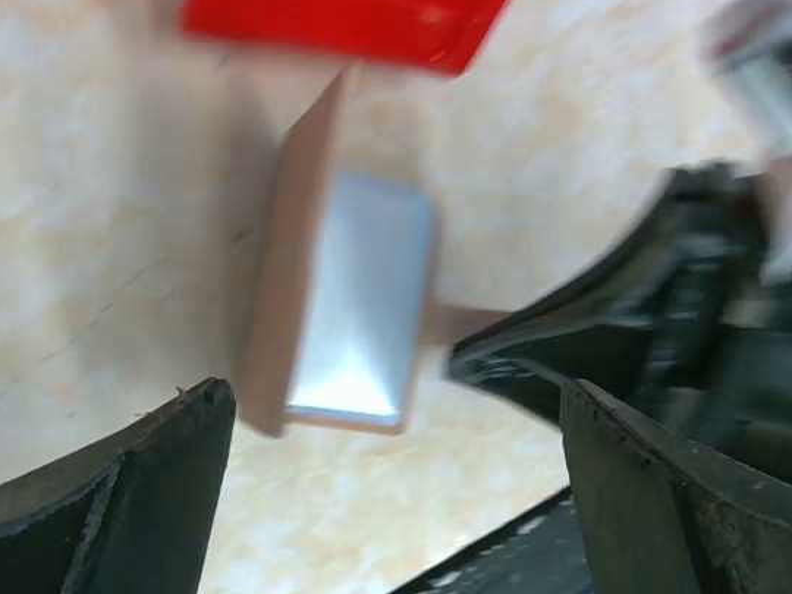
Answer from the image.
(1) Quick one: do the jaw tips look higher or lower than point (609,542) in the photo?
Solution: higher
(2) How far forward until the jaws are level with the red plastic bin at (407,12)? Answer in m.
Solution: 0.147 m
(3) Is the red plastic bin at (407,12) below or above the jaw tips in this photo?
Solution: above
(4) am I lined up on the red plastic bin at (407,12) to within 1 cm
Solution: no
